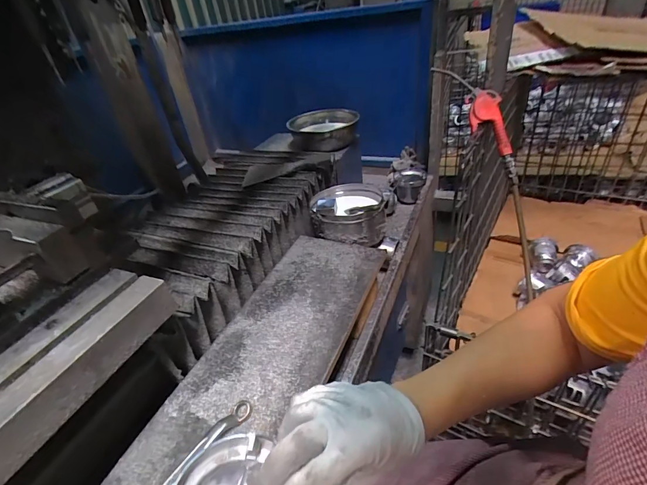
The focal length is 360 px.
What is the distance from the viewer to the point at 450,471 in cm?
45.5

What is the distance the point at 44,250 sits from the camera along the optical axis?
36.4 centimetres

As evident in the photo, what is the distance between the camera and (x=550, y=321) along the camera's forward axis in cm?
33.9

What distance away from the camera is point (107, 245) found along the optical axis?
42.7 cm

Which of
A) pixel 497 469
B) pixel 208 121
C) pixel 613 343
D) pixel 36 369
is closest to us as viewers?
pixel 613 343

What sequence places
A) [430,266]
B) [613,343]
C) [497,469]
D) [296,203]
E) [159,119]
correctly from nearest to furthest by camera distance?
[613,343]
[497,469]
[296,203]
[159,119]
[430,266]

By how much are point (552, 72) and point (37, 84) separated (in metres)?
1.082

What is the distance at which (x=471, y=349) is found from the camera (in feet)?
1.125

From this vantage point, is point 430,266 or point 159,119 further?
point 430,266

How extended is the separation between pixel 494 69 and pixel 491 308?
62.0cm

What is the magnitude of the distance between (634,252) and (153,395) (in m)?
0.535

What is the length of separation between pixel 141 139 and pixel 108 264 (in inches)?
25.27

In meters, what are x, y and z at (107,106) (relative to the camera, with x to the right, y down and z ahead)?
(-0.525, -0.331, 0.862)

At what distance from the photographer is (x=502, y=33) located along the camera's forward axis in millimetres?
750

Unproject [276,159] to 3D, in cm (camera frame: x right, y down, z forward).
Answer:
(-11.4, -20.1, 85.9)

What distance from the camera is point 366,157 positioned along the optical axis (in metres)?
1.159

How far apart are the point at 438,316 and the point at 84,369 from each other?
675 mm

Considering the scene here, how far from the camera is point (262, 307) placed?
1.906 feet

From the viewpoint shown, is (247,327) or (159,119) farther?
(159,119)

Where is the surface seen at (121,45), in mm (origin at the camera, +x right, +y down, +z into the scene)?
(-461, -449, 809)

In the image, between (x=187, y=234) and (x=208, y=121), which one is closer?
(x=187, y=234)

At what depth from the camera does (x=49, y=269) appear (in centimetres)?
37.6

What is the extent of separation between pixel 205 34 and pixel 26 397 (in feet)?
3.455
